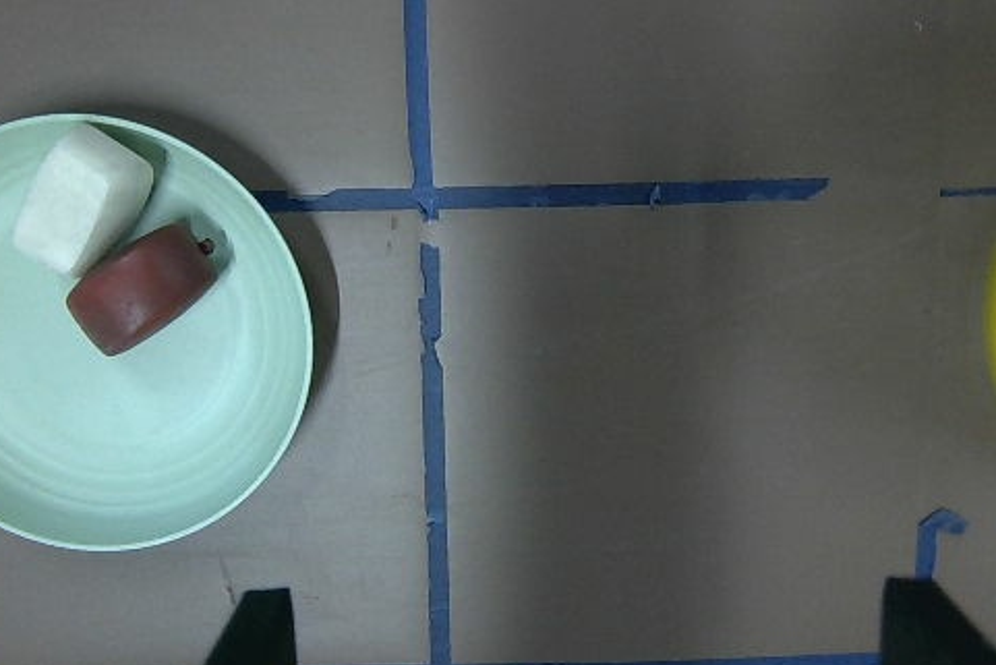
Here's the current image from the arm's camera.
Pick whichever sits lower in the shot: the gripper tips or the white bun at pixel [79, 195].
the gripper tips
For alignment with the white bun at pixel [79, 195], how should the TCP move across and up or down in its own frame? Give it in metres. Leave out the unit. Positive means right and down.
(-0.190, -0.060)
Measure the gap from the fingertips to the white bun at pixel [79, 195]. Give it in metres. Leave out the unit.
0.313
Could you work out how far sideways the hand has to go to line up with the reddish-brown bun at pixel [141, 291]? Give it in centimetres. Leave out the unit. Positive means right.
-16.8
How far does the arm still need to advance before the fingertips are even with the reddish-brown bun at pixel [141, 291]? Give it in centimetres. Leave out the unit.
24.7
